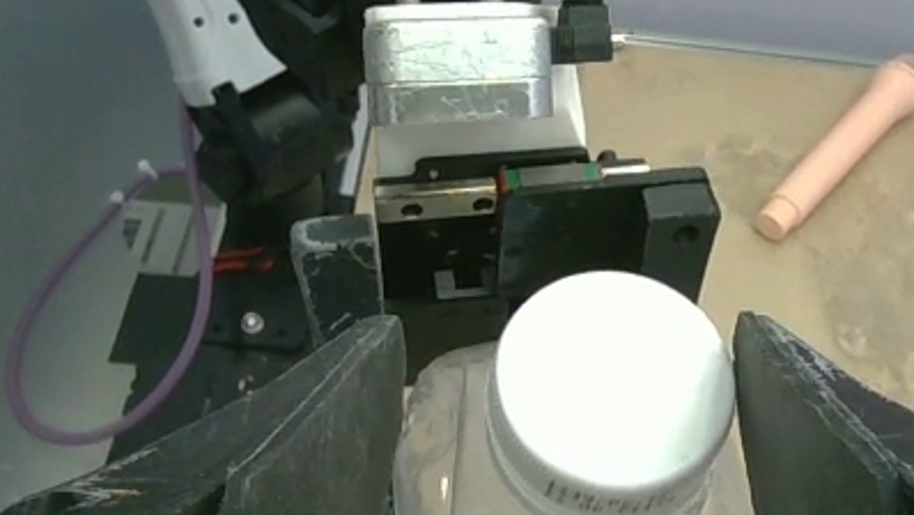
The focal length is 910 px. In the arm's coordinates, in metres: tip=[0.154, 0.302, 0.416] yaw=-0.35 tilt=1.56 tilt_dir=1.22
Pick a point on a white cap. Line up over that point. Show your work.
White cap: at (612, 401)
Where the gripper would land: (567, 334)
Error right in the picture ≈ 0.006 m
Error up in the picture ≈ -0.014 m
Picture right, in the arm's axes = (cos(yaw), sin(yaw)) = (cos(-0.35), sin(-0.35)) = (0.939, -0.343)
Picture up, in the arm's axes = (-sin(yaw), cos(yaw)) = (0.343, 0.939)
Move = error right × picture right + error up × picture up = 0.006 × (0.939, -0.343) + (-0.014) × (0.343, 0.939) = (0.001, -0.015) m
Goal = tip + move = (0.154, 0.302) + (0.001, -0.015) = (0.155, 0.287) m
Length of the move = √(0.001² + (-0.015)²) = 0.015 m
Lined up before the move (within 0.02 m)? 0.015 < 0.02, so yes
